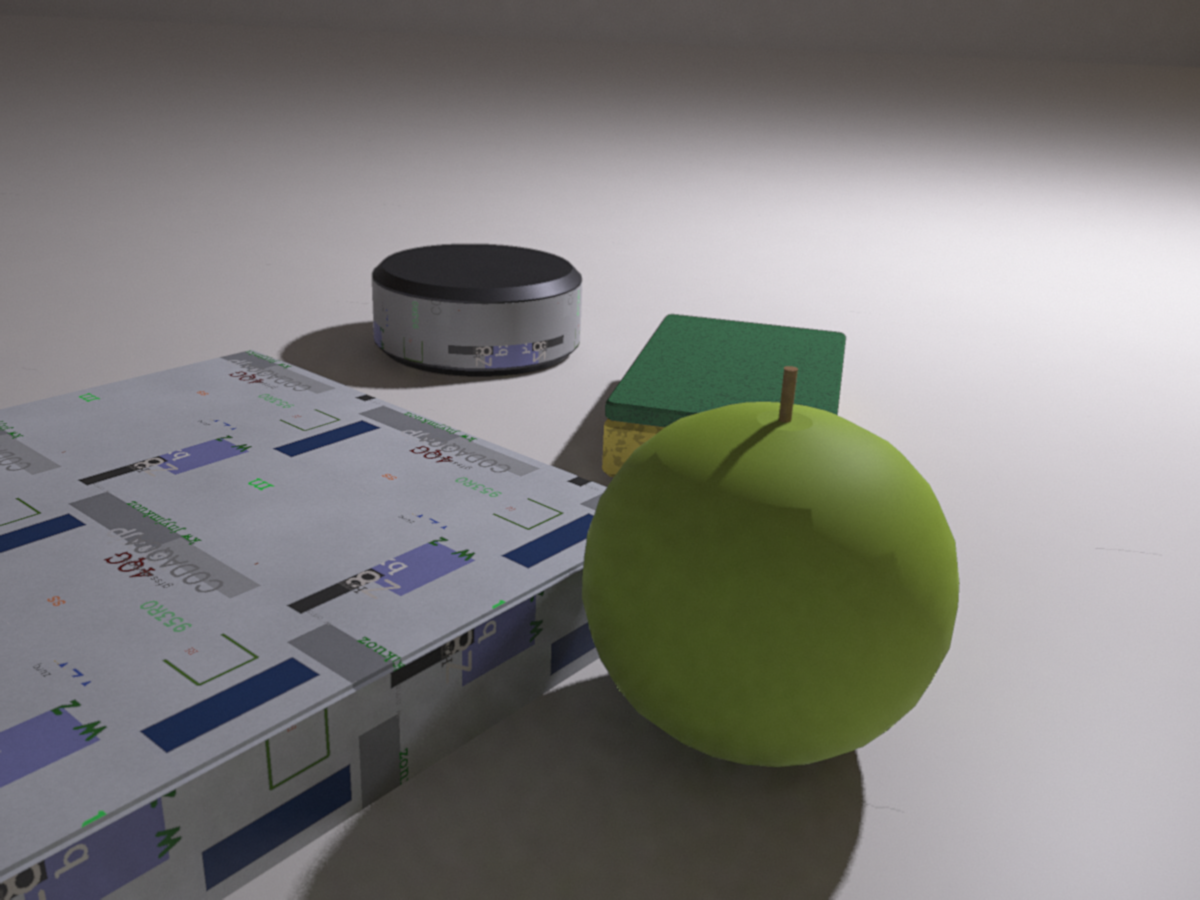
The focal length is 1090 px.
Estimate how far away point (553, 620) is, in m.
0.230
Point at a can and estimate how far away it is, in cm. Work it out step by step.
Location: (476, 309)
Edges: (373, 310), (581, 310)
Span in the image = 581 - 373 = 208 px
Real span ≈ 8.1 cm
Depth = focal length · real span / span in the image = 1090 · 8.1 / 208 = 42.4 cm
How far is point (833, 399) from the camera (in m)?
0.341
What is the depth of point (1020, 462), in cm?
36.7
